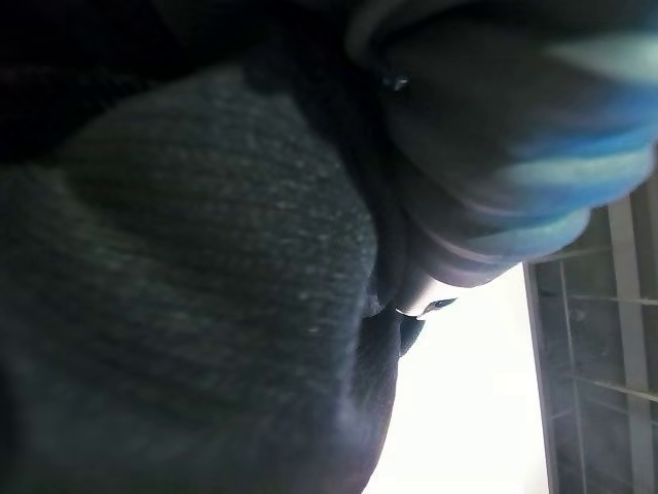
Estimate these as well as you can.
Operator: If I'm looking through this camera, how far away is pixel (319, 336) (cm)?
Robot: About 6.1 centimeters from the camera.
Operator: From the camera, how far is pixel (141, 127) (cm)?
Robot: About 7.9 centimeters from the camera.
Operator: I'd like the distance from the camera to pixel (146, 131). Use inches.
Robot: I'd estimate 3.3 inches.
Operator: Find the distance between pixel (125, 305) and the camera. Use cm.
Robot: Roughly 8.9 centimeters from the viewpoint.
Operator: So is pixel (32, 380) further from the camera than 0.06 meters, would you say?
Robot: Yep.
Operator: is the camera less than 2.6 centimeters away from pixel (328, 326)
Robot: Nope.
